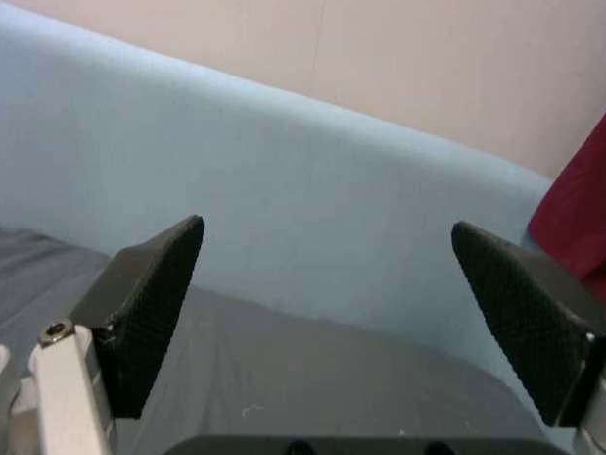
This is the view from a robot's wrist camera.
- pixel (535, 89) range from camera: 81.4 centimeters
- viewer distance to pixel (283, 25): 77.2 centimeters
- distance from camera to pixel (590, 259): 72.3 centimeters
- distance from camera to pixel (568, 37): 77.8 centimeters
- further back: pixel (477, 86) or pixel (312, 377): pixel (477, 86)
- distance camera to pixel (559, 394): 8.0 centimeters
